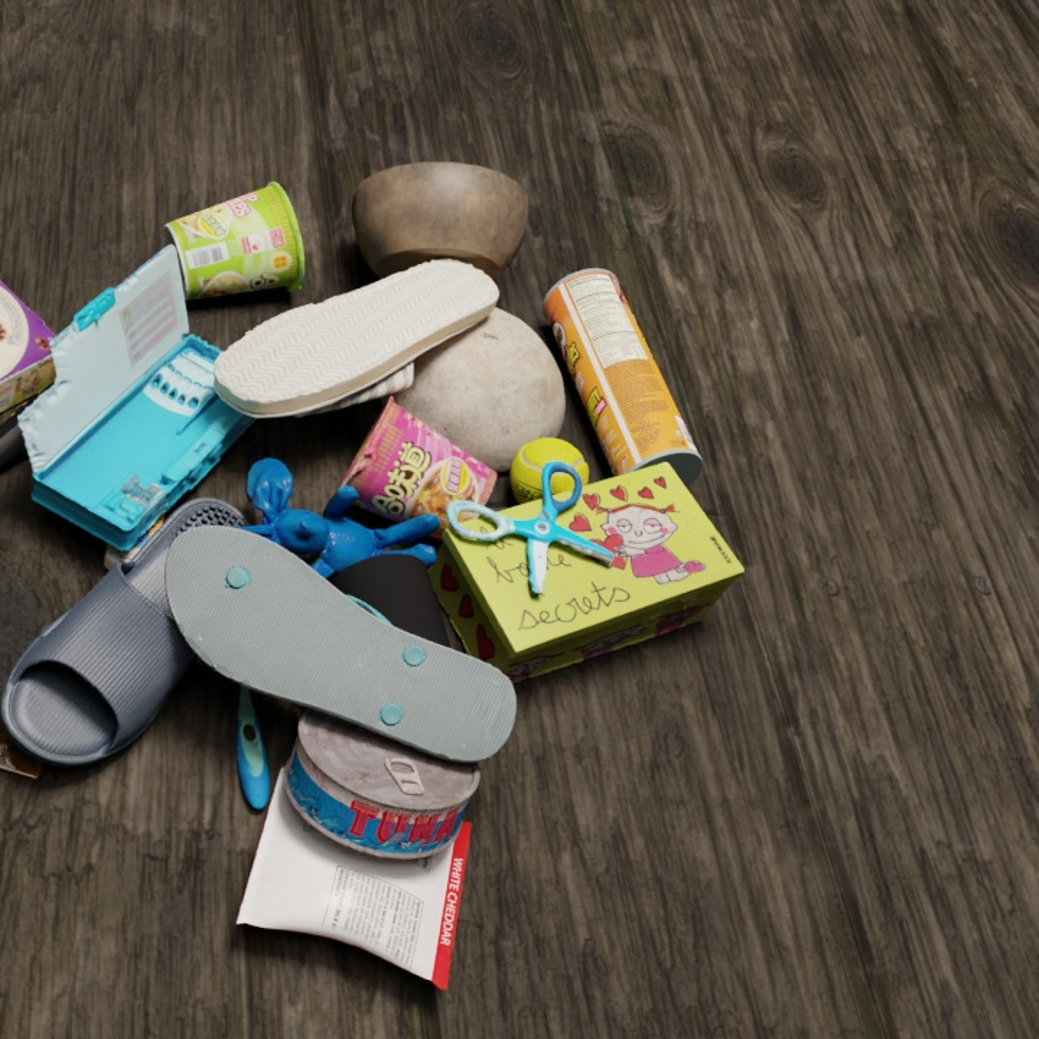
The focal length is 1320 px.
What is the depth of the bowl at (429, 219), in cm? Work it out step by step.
Edge pixels: (351, 217), (528, 219)
Physical size ≈ 16.3 cm
Size in pixels = sqrt((528 - 351)^2 + (219 - 217)^2) = 177 px
Distance = focal length * physical size / size in pixels = 1320 * 16.3 / 177 = 121.6 cm
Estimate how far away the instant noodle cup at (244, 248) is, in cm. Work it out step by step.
Edge pixels: (181, 267), (301, 231)
Physical size ≈ 11.2 cm
Size in pixels = sqrt((301 - 181)^2 + (267 - 231)^2) = 125 px
Distance = focal length * physical size / size in pixels = 1320 * 11.2 / 125 = 118.3 cm
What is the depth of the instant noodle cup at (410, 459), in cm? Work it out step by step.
Edge pixels: (375, 422), (487, 503)
Physical size ≈ 11.3 cm
Size in pixels = sqrt((487 - 375)^2 + (503 - 422)^2) = 138 px
Distance = focal length * physical size / size in pixels = 1320 * 11.3 / 138 = 108.1 cm
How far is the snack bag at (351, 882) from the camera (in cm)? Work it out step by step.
Edge pixels: (255, 851), (459, 911)
Physical size ≈ 14.6 cm
Size in pixels = sqrt((459 - 255)^2 + (911 - 851)^2) = 213 px
Distance = focal length * physical size / size in pixels = 1320 * 14.6 / 213 = 90.5 cm
